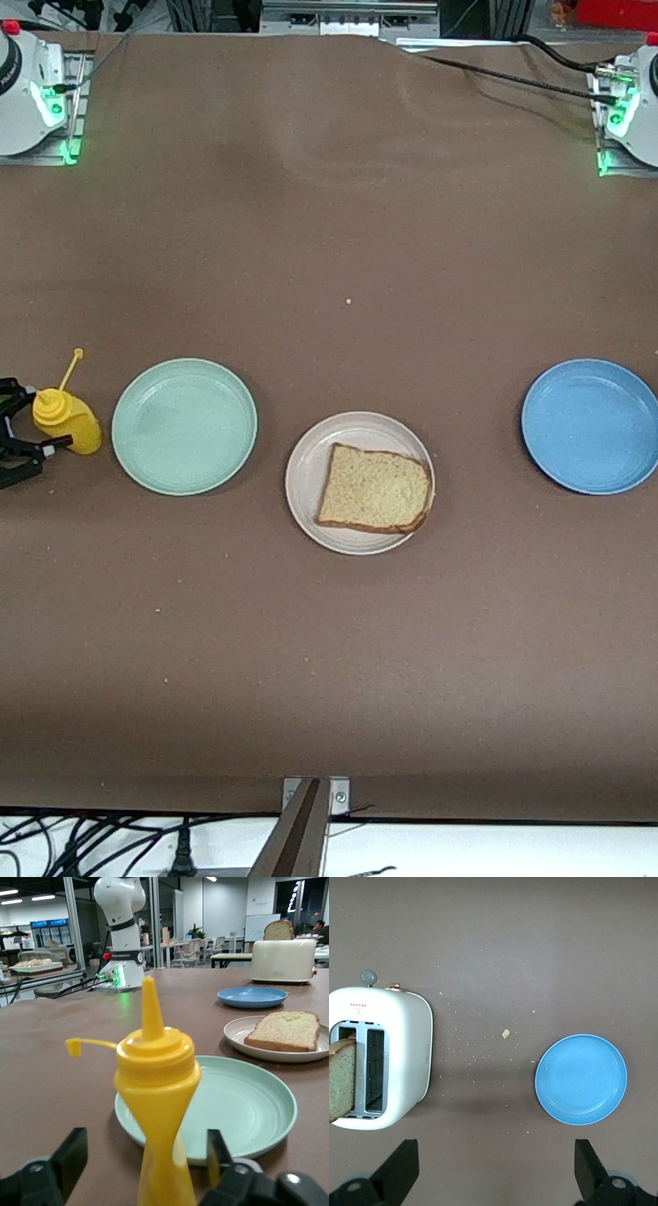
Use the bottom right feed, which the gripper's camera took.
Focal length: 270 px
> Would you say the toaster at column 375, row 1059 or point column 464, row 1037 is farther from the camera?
Point column 464, row 1037.
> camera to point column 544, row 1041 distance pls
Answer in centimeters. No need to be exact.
57cm.
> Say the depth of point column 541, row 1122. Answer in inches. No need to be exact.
23in.
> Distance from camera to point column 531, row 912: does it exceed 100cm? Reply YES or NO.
NO.
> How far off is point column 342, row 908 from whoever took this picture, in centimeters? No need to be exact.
55cm.
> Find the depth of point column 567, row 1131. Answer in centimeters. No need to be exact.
58cm.
